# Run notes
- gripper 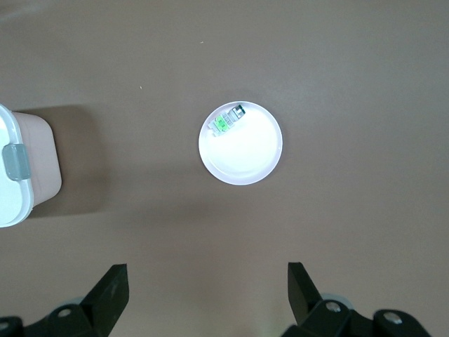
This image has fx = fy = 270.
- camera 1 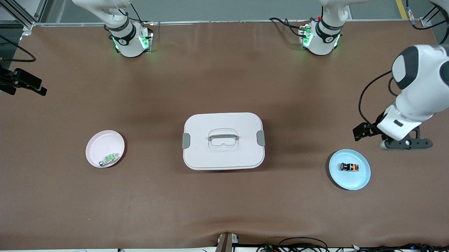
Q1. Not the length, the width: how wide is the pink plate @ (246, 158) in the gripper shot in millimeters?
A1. 186

